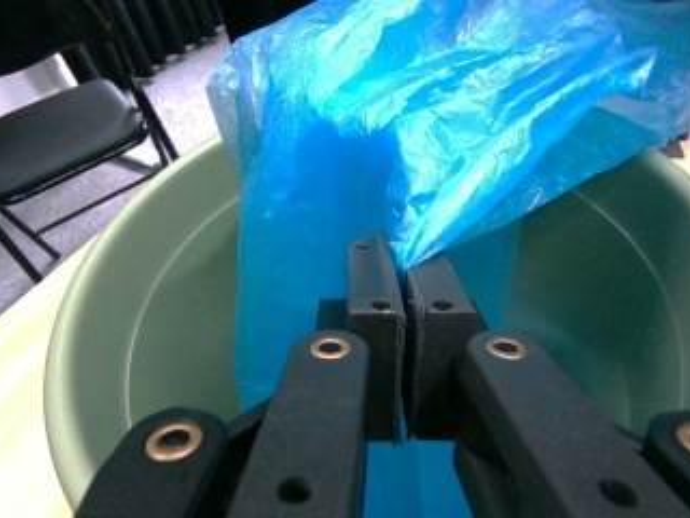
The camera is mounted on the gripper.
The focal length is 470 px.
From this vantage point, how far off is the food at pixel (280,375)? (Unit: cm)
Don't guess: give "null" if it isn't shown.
null
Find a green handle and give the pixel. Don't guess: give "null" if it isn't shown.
null
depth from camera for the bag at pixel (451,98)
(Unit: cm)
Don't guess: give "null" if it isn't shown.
Estimated at 11.9 cm.
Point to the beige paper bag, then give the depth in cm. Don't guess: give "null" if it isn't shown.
null
